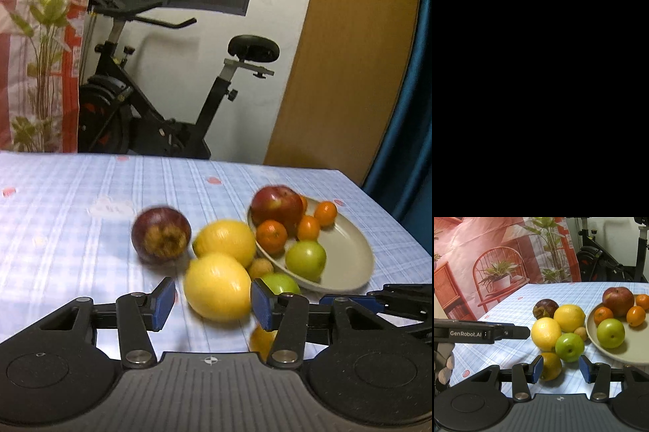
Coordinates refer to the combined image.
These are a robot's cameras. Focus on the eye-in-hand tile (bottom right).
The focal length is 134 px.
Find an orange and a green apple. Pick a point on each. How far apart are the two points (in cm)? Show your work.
Orange: at (551, 369), depth ≈ 17.3 cm
Green apple: at (570, 347), depth ≈ 18.7 cm
Gap across the image ≈ 3.8 cm
Depth gap = 18.7 - 17.3 = 1.4 cm
Distance = √(gap across the image² + depth gap²) = √(3.8² + 1.4²) = 4.0 cm
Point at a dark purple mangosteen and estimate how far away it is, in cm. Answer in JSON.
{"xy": [545, 311], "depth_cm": 27.4}
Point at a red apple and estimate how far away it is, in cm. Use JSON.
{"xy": [618, 301], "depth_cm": 22.2}
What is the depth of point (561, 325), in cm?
24.2
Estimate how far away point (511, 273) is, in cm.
89.4
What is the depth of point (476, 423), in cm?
3.3
